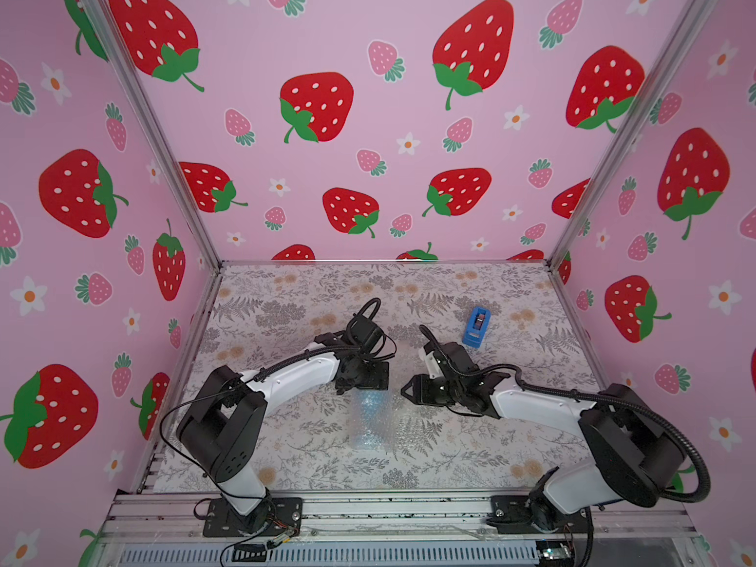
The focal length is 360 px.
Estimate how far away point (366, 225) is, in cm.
116.2
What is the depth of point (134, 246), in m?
0.844
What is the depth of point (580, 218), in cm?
111.0
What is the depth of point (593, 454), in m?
0.472
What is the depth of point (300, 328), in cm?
107.0
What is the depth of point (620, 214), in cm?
95.8
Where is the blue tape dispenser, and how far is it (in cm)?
(477, 326), 102.8 cm
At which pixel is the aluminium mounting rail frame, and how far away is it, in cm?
(151, 519), 76.3 cm
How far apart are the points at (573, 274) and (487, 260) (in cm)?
27.6
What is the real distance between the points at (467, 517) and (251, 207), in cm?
100.8
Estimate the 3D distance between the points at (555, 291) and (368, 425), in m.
0.780
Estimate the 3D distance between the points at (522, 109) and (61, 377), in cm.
115.7
